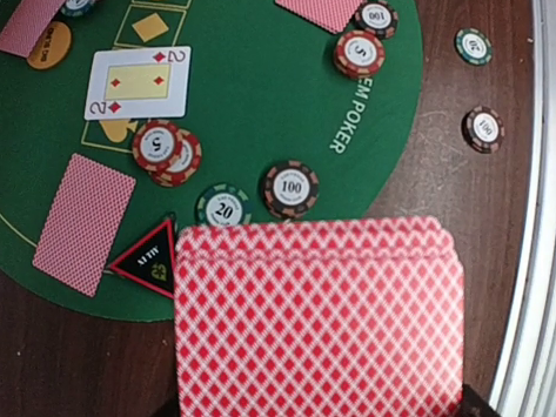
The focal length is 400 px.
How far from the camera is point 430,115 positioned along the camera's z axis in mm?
313

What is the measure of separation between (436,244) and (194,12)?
0.311 metres

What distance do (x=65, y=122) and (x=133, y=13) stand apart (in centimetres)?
11.3

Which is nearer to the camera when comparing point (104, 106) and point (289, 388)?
point (289, 388)

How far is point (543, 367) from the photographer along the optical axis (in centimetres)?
29.1

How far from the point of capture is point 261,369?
0.246 feet

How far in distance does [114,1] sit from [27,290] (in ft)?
0.864

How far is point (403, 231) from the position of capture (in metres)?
0.085

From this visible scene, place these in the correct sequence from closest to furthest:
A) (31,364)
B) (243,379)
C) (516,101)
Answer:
(243,379) → (31,364) → (516,101)

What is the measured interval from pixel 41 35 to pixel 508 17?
1.518ft

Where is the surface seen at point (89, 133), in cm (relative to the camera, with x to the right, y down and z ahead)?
(-15.6, -6.1, 29.8)

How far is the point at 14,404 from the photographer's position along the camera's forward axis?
10.77 inches

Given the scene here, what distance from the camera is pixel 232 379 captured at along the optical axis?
0.244ft

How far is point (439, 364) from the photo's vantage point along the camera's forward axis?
77 millimetres

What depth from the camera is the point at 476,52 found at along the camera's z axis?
0.320 metres

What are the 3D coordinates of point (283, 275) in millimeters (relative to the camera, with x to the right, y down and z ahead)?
(1, 13, 78)

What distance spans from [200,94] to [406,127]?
0.557ft

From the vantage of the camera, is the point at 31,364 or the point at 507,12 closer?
the point at 31,364

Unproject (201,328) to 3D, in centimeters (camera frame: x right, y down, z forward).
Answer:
(-1.5, 2.4, 7.6)

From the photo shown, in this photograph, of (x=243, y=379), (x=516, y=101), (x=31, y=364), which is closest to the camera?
(x=243, y=379)

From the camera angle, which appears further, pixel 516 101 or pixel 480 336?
pixel 516 101

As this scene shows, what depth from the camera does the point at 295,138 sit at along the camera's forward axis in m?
0.304

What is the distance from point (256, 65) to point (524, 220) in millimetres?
272
